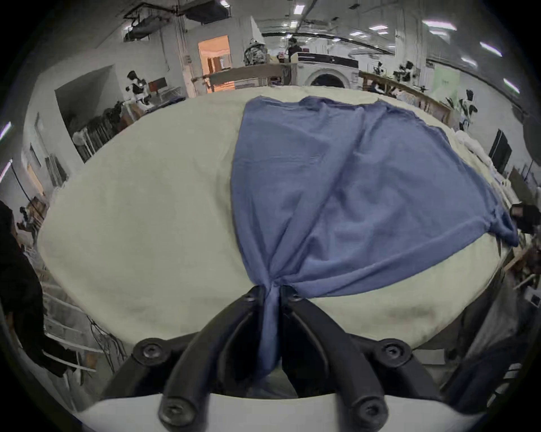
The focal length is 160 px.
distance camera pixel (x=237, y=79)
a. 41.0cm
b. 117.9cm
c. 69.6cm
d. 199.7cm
b
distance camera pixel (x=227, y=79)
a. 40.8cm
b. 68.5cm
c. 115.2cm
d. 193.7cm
c
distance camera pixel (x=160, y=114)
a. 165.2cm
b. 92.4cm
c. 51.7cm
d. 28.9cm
c
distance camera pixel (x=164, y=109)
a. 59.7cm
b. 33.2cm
a
